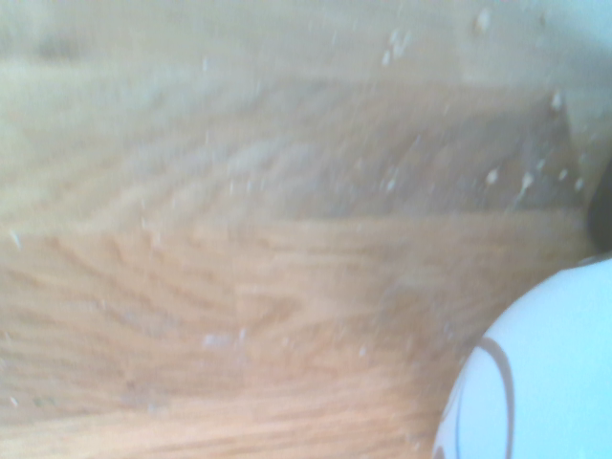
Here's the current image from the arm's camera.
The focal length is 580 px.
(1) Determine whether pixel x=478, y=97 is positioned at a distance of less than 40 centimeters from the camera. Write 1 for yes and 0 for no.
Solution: 1
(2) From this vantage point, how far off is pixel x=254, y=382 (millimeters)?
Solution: 176 millimeters.
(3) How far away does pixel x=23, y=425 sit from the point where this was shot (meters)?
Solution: 0.154 meters.
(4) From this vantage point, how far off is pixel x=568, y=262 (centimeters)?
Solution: 22.5 centimeters.
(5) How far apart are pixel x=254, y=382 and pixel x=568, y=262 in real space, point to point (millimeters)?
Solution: 130 millimeters.
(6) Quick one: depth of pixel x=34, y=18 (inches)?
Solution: 6.8 inches.
